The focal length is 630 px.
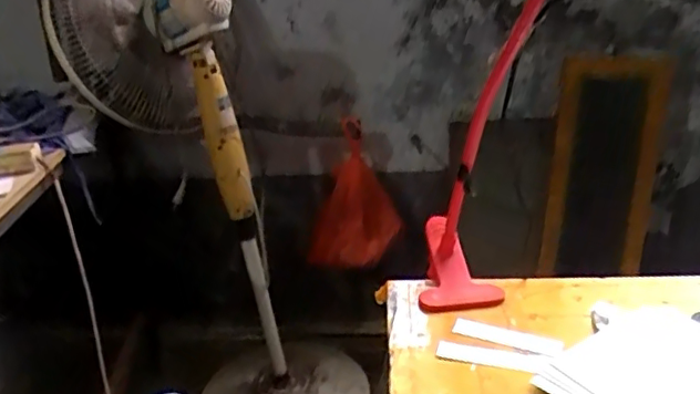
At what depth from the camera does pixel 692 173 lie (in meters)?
1.531

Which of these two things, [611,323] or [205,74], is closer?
[611,323]

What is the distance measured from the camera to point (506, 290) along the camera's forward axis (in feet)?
1.841

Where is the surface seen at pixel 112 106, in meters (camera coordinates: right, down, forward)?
(-0.439, -0.167, 1.162)

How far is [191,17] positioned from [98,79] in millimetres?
209

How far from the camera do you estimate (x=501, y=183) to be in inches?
59.78

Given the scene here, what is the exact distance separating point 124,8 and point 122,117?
0.678 feet

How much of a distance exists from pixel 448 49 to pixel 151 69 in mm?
676

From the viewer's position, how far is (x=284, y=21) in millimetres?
1450

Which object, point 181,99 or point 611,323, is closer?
point 611,323

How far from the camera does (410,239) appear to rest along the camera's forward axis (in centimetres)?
162.8

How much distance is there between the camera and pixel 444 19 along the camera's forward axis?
55.71 inches

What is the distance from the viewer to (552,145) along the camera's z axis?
4.801 ft

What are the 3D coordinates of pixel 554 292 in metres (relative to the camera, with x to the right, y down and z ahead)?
(0.181, 0.085, 0.557)

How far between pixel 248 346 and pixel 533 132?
0.893 meters

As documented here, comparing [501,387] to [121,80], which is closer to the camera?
[501,387]

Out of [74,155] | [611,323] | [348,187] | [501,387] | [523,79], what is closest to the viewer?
[501,387]

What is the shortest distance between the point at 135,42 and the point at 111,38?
1.72 inches

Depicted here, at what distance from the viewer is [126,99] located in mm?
1157

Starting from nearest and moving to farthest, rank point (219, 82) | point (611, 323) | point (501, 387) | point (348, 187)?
point (501, 387)
point (611, 323)
point (219, 82)
point (348, 187)

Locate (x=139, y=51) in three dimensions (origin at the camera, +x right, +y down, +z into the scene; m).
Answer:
(-0.393, -0.271, 1.171)

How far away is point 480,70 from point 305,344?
84.7 centimetres

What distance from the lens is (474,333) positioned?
0.511m
